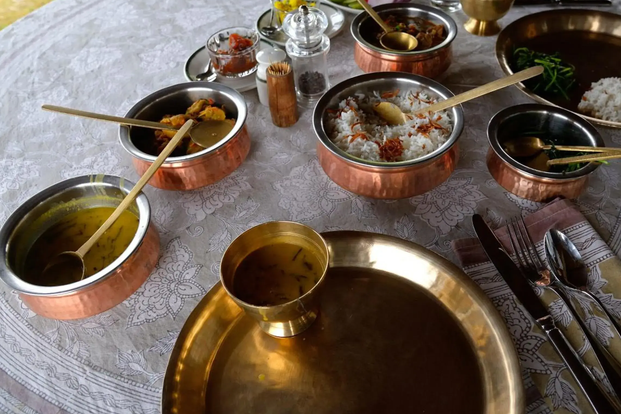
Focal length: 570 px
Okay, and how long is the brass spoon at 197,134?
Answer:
Somewhere around 7.7 inches.
